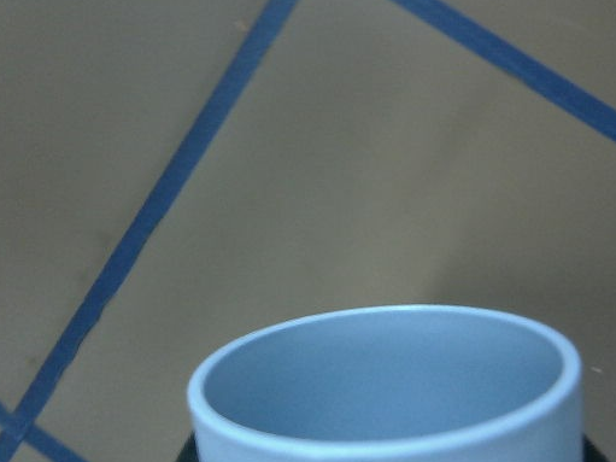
How far from the camera would you say the spot at pixel (185, 98) is (centimeters)? Just the number. -> 22.5
How far from the camera would you say the spot at pixel (258, 54) is (centimeters)? Just the number. -> 21.7
How far from the camera would you say the spot at pixel (146, 460) is (centimeters)? Just the number. -> 24.2
How far from the camera would you say the spot at pixel (66, 419) is (centimeters)? Just the number. -> 24.6
How far from the camera would you say the spot at pixel (60, 56) is (centimeters)? Just the number. -> 23.2
How far from the camera would you say the spot at pixel (105, 332) is (centimeters)? Just the number. -> 23.9
